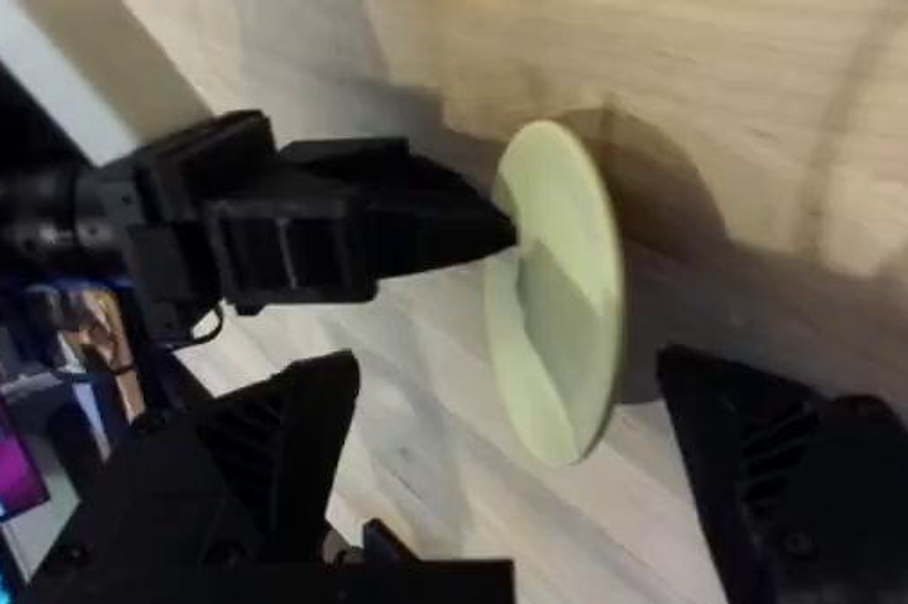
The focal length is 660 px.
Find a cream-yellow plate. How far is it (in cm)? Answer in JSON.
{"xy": [553, 280], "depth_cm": 21.8}
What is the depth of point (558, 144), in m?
0.198
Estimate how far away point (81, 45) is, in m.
0.213
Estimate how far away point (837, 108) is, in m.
0.165
